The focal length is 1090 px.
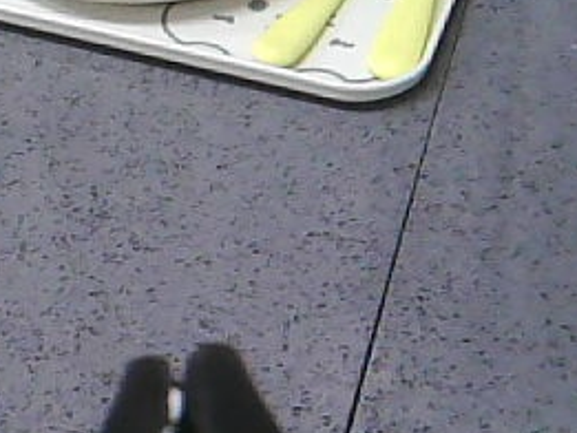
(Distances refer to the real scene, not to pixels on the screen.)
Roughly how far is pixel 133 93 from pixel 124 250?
0.306 ft

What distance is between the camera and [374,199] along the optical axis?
16.92 inches

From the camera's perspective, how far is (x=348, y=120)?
1.515 ft

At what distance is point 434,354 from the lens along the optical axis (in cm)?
38.0

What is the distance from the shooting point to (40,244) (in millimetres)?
405

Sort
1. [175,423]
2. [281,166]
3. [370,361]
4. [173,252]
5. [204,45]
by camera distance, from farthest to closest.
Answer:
[204,45]
[281,166]
[173,252]
[370,361]
[175,423]

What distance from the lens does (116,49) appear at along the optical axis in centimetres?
49.4

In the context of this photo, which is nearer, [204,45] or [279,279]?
[279,279]

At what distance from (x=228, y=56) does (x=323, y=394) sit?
0.17m

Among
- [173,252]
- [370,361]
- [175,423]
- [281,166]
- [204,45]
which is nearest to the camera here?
[175,423]

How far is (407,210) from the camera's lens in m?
0.43

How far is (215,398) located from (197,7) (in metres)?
0.43

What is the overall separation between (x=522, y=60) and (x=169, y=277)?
0.20m

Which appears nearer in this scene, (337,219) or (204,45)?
(337,219)

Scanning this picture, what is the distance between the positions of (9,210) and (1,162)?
0.095ft

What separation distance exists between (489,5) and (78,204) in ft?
0.74

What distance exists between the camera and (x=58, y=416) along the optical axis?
354 millimetres

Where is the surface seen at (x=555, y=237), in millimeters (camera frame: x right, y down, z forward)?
(98, 7, 420)

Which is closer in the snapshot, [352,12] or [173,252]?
[173,252]

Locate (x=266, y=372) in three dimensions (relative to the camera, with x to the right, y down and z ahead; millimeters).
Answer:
(-8, 52, 371)

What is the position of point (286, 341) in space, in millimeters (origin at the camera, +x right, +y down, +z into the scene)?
(-1, 43, 380)

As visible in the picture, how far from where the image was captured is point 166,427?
0.10 metres

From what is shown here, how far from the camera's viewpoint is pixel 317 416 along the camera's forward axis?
0.36 meters
